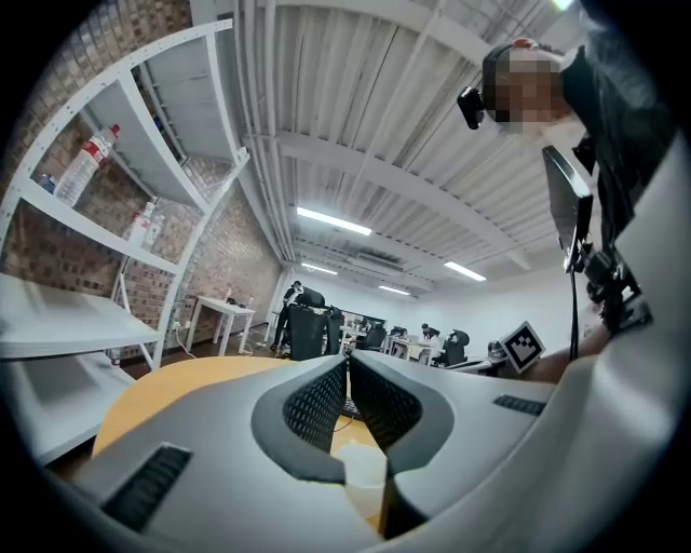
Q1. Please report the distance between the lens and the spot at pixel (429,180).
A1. 1.84 m.

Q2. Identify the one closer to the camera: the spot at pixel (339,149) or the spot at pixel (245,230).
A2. The spot at pixel (339,149), I think.

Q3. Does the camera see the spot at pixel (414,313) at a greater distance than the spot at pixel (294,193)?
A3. yep

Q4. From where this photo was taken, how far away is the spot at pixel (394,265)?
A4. Roughly 4.28 m from the viewpoint.

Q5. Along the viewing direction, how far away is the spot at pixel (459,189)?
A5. About 1.80 m.

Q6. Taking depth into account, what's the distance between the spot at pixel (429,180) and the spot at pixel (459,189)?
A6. Close to 0.45 m.

